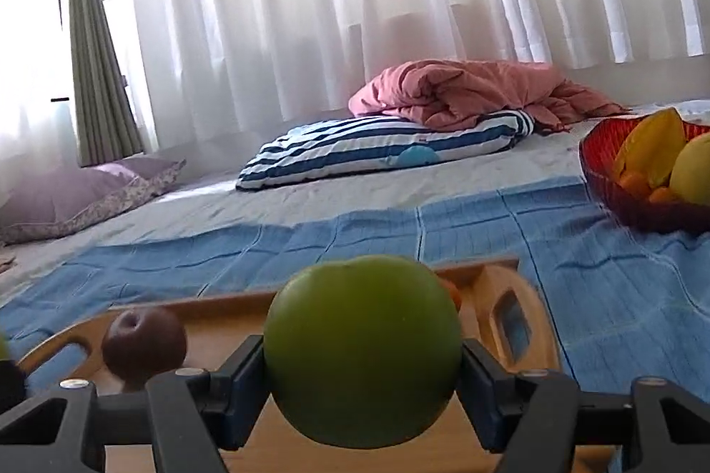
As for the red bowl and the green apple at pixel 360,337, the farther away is the red bowl.
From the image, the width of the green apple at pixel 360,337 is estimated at 4.6 centimetres.
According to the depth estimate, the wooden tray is 25.2 centimetres from the camera.
